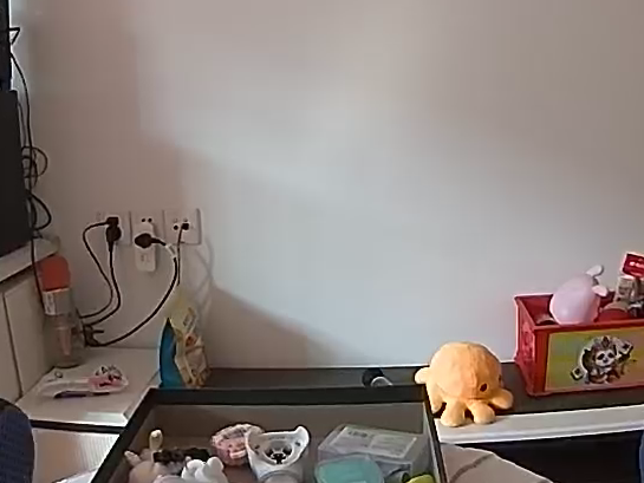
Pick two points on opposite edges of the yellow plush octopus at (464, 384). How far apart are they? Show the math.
True span ≈ 17.7 cm
Edge pixels: (443, 346), (485, 423)
Span in the image = √((485 - 443)² + (423 - 346)²) = 88 px
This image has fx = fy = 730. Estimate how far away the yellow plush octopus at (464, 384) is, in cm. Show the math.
Depth = focal length · true span / span in the image = 730 · 17.7 / 88 = 146.8 cm
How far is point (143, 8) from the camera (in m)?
1.63
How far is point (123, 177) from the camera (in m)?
1.68
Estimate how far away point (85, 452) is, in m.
1.36
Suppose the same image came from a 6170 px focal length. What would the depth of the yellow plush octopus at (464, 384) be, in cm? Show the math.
Depth = focal length · true span / span in the image = 6170 · 17.7 / 88 = 1241.0 cm
